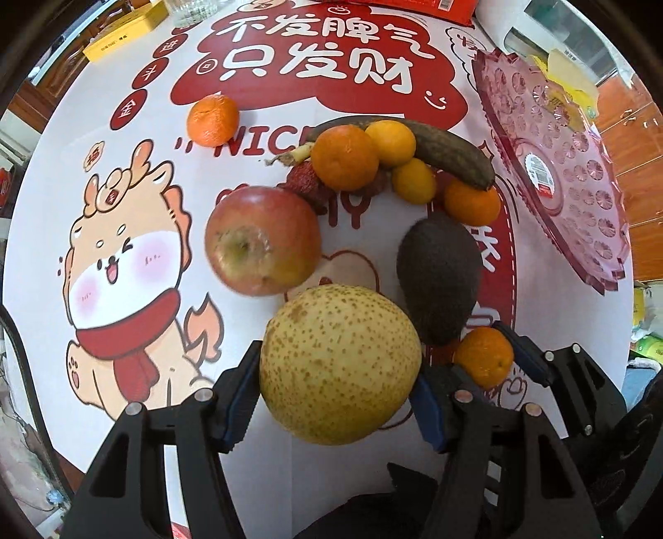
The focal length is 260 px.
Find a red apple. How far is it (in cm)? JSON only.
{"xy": [260, 240], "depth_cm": 12.1}
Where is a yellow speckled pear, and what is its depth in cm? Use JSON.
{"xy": [340, 365], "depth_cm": 7.4}
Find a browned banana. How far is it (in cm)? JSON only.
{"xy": [448, 153], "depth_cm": 14.2}
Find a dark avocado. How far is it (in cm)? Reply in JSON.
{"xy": [439, 277], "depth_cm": 13.6}
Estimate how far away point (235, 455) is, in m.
0.160
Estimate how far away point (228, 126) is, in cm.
15.6
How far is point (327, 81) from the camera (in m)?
0.190
